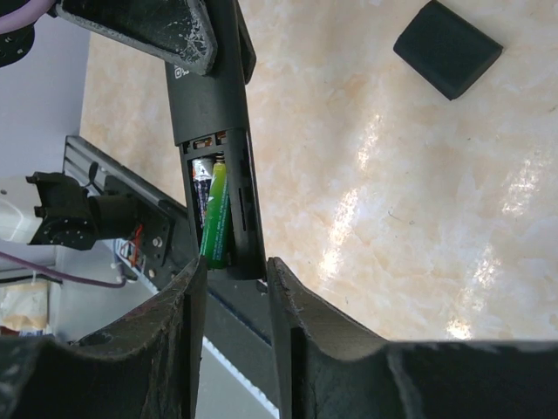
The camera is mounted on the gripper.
Give the pixel coordinates of a remote control. (Use "unknown" if it's out of view.) -> (213,96)
At which pixel can you see a green battery, and how far away, in centimetres? (Use "unknown" if it's out of view.) -> (215,214), 15 cm
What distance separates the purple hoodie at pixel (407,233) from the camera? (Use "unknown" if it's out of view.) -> unknown
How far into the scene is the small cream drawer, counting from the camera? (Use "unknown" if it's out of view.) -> unknown
So is the table at pixel (418,218) further from the camera than 17 cm, would you say? Answer yes or no. (Use "unknown" if it's out of view.) -> yes
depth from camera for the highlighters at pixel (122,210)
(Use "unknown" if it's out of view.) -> unknown
